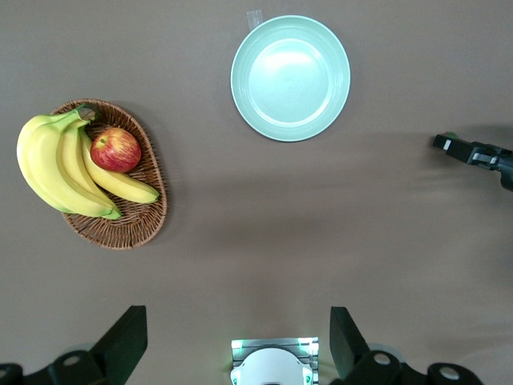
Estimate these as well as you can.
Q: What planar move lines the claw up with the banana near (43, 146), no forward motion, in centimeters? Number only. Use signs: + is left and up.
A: (30.8, 10.9)
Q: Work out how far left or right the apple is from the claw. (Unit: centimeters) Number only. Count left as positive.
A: 22.1
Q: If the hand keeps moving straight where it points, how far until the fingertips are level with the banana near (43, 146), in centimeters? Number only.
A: 30.0
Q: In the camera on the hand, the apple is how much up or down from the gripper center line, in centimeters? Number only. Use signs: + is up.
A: 10.8
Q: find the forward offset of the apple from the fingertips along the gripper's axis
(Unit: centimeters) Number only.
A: 34.2
